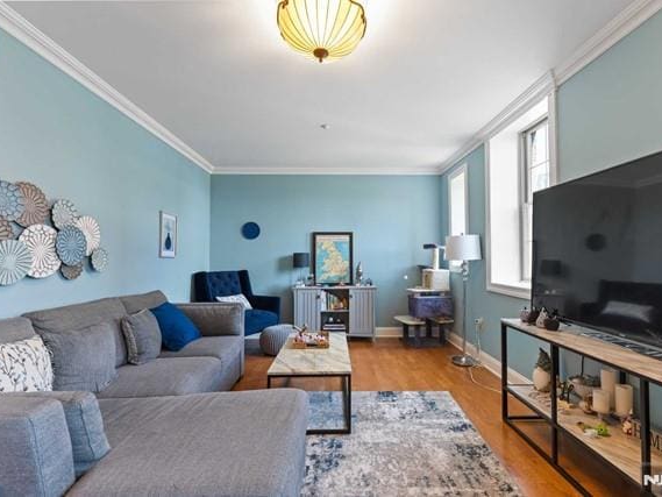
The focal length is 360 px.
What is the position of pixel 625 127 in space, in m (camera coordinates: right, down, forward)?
(1.67, -0.69, 1.96)

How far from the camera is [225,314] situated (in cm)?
340

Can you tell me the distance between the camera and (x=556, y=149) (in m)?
2.57

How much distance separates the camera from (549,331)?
2.18 m

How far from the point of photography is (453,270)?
4.80m

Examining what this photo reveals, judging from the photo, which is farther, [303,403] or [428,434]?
[428,434]

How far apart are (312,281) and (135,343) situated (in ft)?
9.71

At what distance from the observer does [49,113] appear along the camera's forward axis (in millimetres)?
2351

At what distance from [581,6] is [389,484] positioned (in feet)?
8.92

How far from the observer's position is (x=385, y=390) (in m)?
3.11

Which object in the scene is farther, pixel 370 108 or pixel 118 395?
pixel 370 108

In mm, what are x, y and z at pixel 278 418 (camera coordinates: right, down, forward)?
(-234, 764, 1606)

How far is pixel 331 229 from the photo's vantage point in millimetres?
5342

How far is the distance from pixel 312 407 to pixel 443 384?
4.17 feet

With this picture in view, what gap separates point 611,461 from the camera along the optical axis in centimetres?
153

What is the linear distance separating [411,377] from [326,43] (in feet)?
9.64

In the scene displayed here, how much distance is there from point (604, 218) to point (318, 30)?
1.74 metres

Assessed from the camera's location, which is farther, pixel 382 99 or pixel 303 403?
pixel 382 99

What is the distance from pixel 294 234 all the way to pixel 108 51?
331 cm

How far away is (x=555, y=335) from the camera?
205 centimetres

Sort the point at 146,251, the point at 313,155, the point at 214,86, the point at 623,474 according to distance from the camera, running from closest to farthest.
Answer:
the point at 623,474 < the point at 214,86 < the point at 146,251 < the point at 313,155

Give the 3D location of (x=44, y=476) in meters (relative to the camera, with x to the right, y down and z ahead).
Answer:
(-0.88, 0.70, 1.13)

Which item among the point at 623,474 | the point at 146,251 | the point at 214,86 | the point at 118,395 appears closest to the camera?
the point at 623,474
